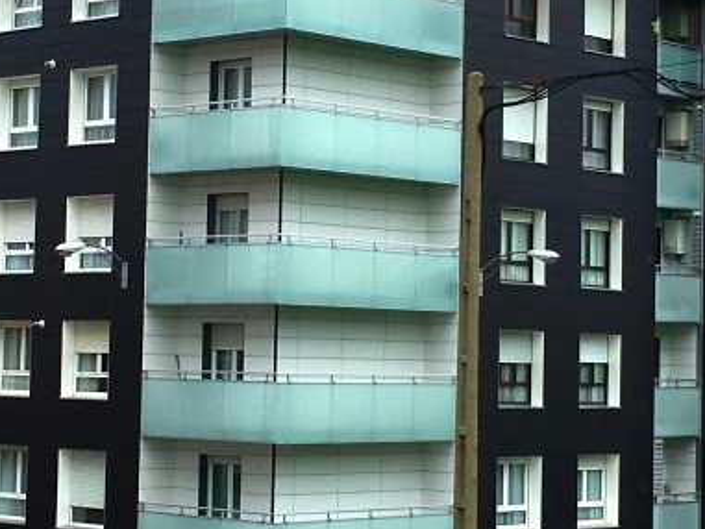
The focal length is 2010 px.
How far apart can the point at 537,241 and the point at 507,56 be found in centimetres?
381

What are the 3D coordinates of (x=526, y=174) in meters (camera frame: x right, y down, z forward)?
(3.50, -1.80, 40.46)

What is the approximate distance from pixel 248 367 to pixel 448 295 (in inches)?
165

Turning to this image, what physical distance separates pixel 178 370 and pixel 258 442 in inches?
98.3

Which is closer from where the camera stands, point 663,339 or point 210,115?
point 210,115

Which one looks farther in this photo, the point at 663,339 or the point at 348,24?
the point at 663,339

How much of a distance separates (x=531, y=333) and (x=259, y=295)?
7174mm

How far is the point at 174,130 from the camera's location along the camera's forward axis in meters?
37.6

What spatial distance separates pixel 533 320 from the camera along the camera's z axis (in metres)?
40.7

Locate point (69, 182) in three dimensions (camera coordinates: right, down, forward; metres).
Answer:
(-5.55, -1.61, 39.48)

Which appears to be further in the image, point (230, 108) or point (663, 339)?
point (663, 339)

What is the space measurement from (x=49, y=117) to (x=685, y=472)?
16.1 meters

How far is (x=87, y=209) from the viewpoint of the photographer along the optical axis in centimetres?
3940

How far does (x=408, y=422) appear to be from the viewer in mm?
37683

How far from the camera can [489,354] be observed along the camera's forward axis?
130 feet

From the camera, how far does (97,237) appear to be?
39225 millimetres

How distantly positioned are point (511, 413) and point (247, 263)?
7110 mm

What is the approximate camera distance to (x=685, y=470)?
147 feet

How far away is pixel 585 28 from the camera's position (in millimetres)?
41972

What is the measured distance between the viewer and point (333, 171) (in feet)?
120

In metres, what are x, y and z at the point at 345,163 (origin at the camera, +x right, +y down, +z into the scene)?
(-0.14, -1.84, 36.78)
